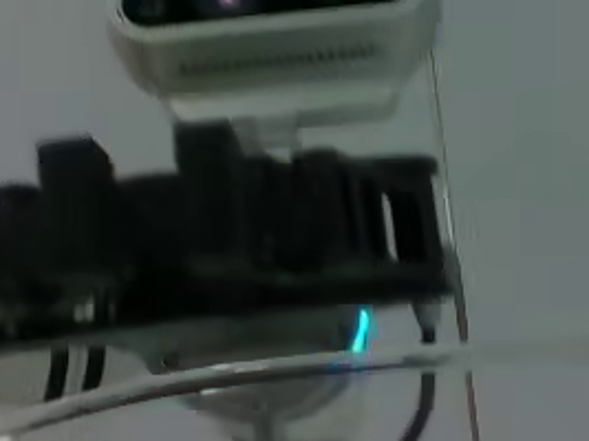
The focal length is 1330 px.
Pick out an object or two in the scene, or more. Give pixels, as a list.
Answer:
- temple [219,373]

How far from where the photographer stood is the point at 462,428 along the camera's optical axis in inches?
32.76

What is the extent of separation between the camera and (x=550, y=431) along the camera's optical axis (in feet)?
2.737

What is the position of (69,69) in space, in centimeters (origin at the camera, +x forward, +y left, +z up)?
(80.1, 13.3, 9.0)

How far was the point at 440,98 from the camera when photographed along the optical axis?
0.792 meters

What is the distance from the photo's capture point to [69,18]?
2.607 feet

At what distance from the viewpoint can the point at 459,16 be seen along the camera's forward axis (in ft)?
2.561

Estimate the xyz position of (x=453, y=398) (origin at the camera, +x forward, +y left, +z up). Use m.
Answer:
(0.831, -0.098, -0.110)

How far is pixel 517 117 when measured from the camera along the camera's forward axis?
793 mm

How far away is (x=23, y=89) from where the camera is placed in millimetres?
806

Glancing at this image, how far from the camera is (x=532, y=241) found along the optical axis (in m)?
0.809
